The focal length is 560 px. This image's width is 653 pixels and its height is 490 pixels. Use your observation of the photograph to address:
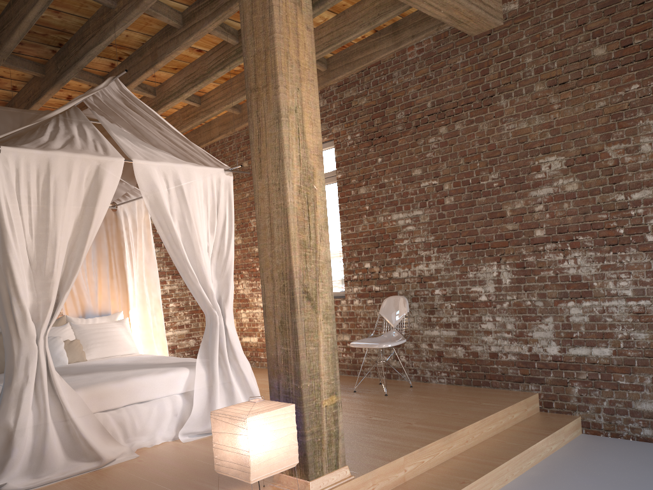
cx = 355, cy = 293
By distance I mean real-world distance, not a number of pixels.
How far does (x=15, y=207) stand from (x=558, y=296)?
4.02 metres

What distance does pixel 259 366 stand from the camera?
24.6 feet

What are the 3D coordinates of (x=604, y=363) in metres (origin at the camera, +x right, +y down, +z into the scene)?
(1.98, 0.56, 4.46)

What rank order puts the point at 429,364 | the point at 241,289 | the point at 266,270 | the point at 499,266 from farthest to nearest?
the point at 241,289
the point at 429,364
the point at 499,266
the point at 266,270

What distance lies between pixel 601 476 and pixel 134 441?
323 centimetres

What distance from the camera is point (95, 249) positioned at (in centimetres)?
609

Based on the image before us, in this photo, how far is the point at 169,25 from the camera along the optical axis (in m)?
5.05

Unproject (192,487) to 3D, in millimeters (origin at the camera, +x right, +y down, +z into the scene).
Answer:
(-920, 1105, 3204)

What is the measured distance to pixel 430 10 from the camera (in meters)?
4.33

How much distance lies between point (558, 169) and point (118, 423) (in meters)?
3.91

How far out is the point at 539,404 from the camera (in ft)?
15.9

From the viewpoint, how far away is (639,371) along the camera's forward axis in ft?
14.1

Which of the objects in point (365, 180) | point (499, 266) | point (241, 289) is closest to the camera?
point (499, 266)

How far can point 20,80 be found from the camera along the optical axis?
5852mm

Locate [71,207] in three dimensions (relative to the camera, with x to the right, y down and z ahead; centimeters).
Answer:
(-190, -58, 376)

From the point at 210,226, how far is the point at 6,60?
2.71 metres

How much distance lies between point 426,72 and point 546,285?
2345mm

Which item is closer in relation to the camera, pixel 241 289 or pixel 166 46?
pixel 166 46

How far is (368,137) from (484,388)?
112 inches

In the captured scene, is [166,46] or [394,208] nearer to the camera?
[166,46]

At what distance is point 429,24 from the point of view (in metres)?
5.25

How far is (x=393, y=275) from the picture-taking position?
5846 mm
